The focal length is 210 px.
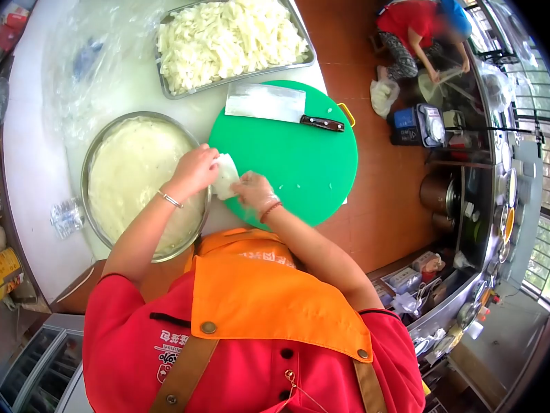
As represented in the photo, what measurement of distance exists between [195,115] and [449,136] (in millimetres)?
2055

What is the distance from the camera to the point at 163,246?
0.52 m

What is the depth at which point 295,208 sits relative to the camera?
1.897 ft

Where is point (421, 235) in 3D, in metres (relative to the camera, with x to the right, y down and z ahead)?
(1.331, 0.253, 1.558)

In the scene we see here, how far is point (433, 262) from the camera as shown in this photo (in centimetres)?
136.5

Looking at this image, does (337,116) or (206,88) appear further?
(337,116)

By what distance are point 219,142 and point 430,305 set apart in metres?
1.62

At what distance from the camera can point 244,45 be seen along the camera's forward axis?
437 millimetres

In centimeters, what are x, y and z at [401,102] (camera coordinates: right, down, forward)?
(104.0, -82.7, 132.7)

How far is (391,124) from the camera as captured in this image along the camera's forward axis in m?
1.34

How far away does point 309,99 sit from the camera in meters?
0.52

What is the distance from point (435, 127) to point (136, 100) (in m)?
1.60

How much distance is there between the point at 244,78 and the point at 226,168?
25.3 centimetres

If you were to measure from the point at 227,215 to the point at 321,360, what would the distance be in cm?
47.0

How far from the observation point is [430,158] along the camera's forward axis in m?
1.59

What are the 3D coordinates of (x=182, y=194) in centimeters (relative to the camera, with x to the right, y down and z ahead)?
(-17.5, -2.3, 37.4)

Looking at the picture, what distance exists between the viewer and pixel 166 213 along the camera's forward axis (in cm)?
35.8

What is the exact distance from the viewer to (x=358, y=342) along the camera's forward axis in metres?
0.19

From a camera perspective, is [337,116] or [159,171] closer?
[159,171]

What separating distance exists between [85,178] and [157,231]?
37.9cm
